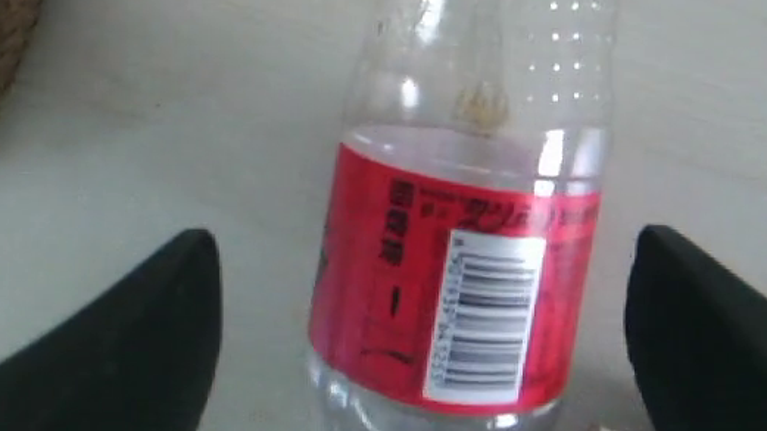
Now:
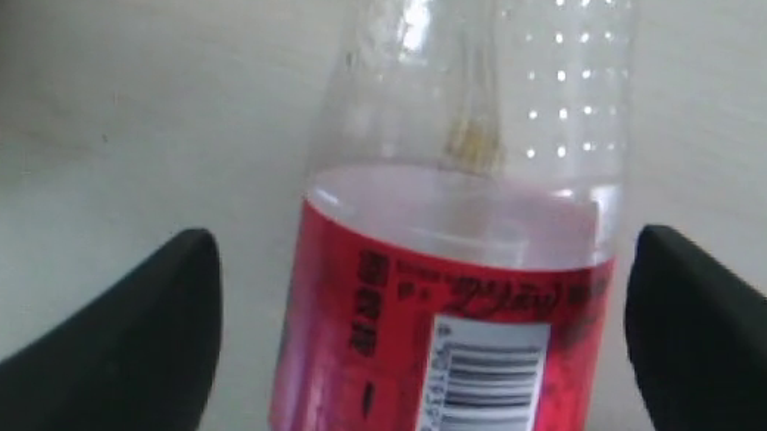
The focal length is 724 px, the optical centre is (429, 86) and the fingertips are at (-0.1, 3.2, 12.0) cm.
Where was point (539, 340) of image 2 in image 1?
[536, 253]
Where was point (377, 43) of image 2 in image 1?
[403, 16]
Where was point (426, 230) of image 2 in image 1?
[444, 161]
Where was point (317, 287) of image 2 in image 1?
[353, 211]
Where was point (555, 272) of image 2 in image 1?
[550, 197]
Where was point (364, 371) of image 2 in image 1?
[392, 278]
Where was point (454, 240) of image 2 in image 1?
[467, 169]
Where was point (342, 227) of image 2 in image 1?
[374, 161]
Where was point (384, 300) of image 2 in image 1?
[410, 219]
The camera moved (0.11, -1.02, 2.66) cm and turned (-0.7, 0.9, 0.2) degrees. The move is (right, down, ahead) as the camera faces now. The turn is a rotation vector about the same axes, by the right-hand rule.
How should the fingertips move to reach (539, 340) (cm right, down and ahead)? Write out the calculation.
Same point in image 1: (536, 253)
Lens distortion: small
With the camera's turn undone = (536, 253) rotated by (0.7, -0.9, -0.2) degrees = (525, 243)
Shift in y = 243 - 340 = -97 px
Pixels from centre = 243 - 86 = 157 px
Depth = (focal length × move down - pixels from centre × move ahead) / shift = (724 × (-1.02) - 157 × 2.66) / (-97) = (-738.48 - 417.62) / (-97) = -1156.1 / (-97) = 11.9 cm
Right of the camera = (x - centre x) × depth / focal length = (539 - 429) × 11.9 / 724 = 1.8 cm
Down from the camera = (y - centre y) × depth / focal length = (340 - 86) × 11.9 / 724 = 4.2 cm
From the fingertips = (right, down, depth) - fingertips = (1.8, 4.2, 11.9) - (-0.1, 3.2, 12.0) = (1.9, 1.0, -0.1) cm
If I closed now, would that point be between the fingertips? yes
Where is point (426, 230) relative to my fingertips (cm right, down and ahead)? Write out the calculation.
Same point in image 1: (444, 161)
Lens distortion: small
With the camera's turn undone = (444, 161) rotated by (0.7, -0.9, -0.2) degrees = (433, 152)
Shift in y = 152 - 230 = -78 px
Pixels from centre = 152 - 86 = 66 px
Depth = (focal length × move down - pixels from centre × move ahead) / shift = (724 × (-1.02) - 66 × 2.66) / (-78) = (-738.48 - 175.56) / (-78) = -914.04 / (-78) = 11.7 cm
Right of the camera = (x - centre x) × depth / focal length = (426 - 429) × 11.7 / 724 = 0.0 cm
Down from the camera = (y - centre y) × depth / focal length = (230 - 86) × 11.7 / 724 = 2.3 cm
From the fingertips = (right, down, depth) - fingertips = (0.0, 2.3, 11.7) - (-0.1, 3.2, 12.0) = (0.1, -0.9, -0.3) cm
If I closed now, would that point be between the fingertips? yes
